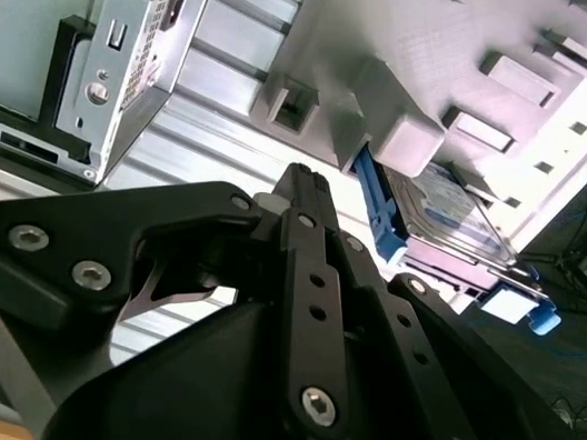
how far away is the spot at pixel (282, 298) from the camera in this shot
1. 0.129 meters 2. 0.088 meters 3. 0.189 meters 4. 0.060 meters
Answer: 2.
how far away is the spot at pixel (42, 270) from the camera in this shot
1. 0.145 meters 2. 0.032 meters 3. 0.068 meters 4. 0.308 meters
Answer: 3.
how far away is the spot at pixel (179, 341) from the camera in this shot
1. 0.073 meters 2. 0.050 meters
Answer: 1.
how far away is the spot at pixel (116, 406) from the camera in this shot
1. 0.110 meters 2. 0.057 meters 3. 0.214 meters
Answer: 2.
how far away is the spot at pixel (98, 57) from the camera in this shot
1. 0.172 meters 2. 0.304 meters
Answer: 1.
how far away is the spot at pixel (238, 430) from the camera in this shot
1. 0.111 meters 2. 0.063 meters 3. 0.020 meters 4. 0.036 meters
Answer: 2.
